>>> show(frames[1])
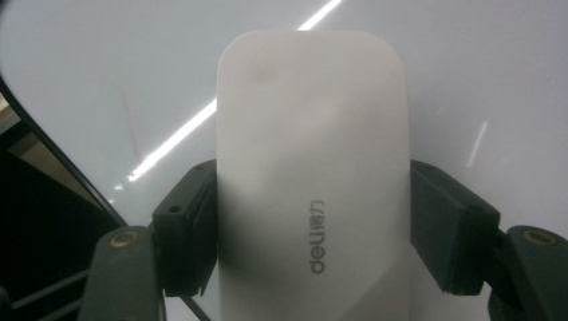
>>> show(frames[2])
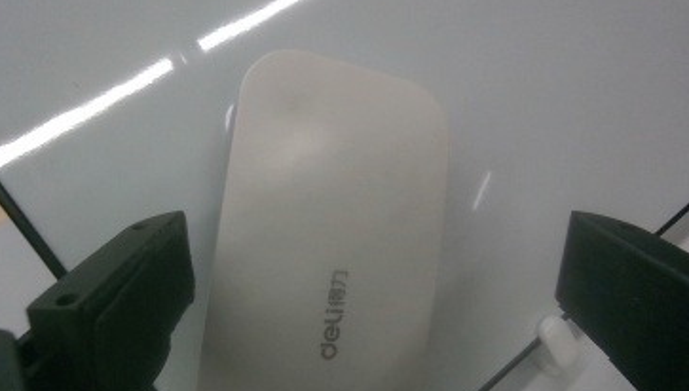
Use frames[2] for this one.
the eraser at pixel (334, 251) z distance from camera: 11.6 centimeters
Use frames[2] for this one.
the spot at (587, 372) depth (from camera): 18.3 centimeters
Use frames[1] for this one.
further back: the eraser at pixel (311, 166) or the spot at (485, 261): the eraser at pixel (311, 166)
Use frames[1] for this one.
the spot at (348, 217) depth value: 9.0 centimeters
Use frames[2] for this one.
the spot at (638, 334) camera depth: 7.2 centimeters
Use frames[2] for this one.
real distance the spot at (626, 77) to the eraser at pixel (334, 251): 15.4 centimeters
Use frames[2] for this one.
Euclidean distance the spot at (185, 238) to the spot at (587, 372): 18.5 centimeters
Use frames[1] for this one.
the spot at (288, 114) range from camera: 9.2 centimeters
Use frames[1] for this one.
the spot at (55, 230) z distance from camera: 104.2 centimeters
